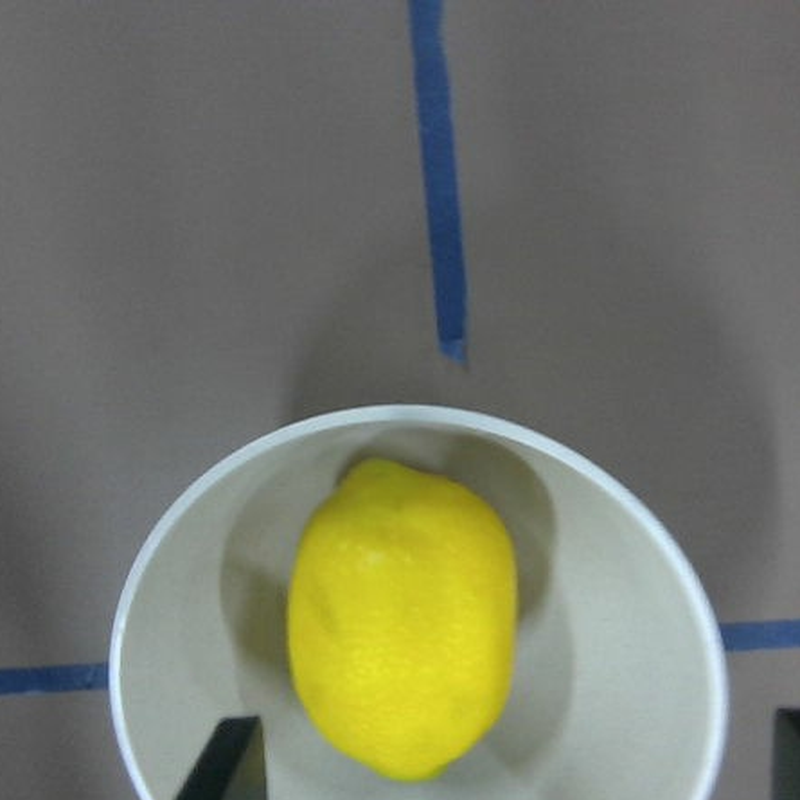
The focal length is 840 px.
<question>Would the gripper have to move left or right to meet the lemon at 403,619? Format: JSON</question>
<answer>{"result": "left"}</answer>
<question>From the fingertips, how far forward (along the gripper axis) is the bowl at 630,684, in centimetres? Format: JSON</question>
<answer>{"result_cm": 7.5}</answer>
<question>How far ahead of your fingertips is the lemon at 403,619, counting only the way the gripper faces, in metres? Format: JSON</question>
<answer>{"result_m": 0.048}</answer>
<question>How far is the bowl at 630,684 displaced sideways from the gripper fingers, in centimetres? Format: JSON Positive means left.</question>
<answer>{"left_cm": -3.9}</answer>
